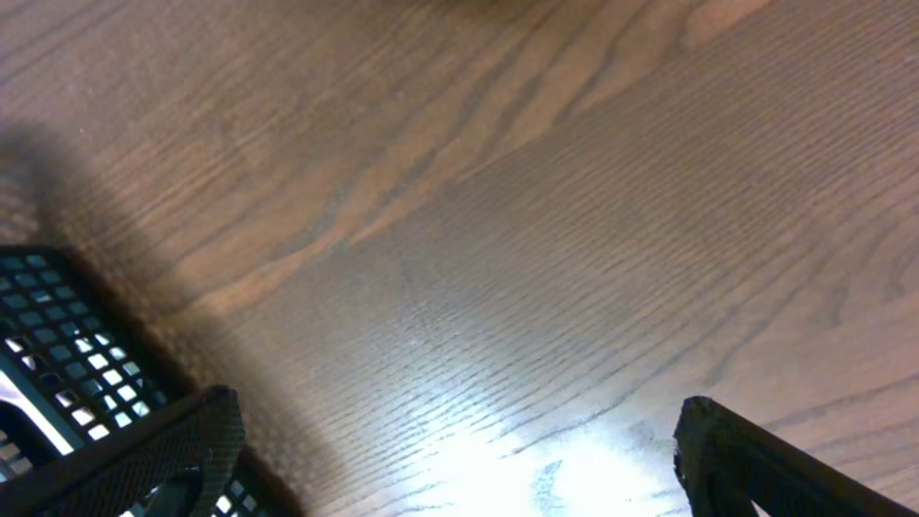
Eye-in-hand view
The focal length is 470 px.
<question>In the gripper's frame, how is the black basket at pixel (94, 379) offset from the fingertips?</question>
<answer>20.2 centimeters to the left, 9.8 centimeters down, 13.2 centimeters forward</answer>
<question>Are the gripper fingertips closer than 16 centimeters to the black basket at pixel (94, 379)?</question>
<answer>no</answer>
